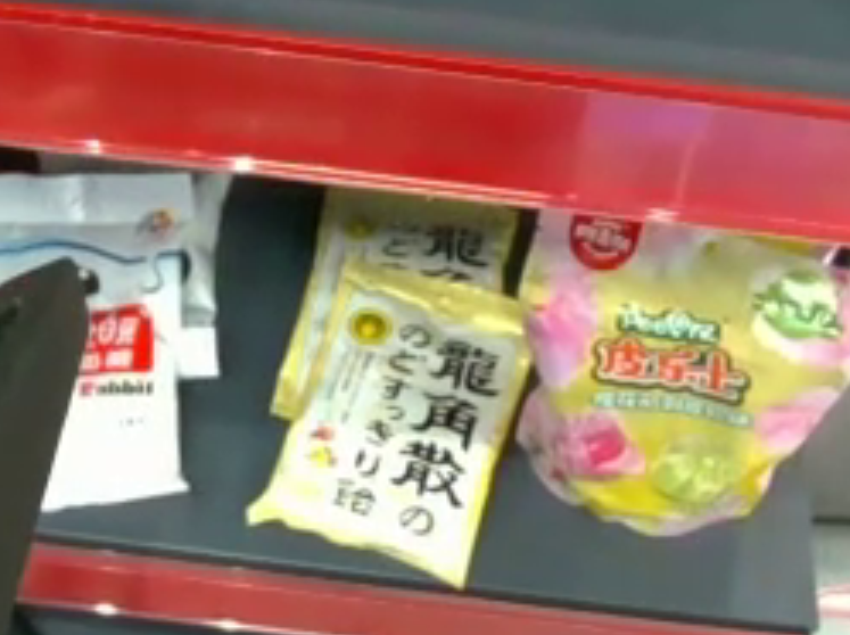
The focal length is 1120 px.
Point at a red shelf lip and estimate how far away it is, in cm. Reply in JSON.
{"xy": [360, 69], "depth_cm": 29.8}
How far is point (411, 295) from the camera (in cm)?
73.1
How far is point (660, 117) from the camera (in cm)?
30.0
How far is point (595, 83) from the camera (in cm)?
29.8
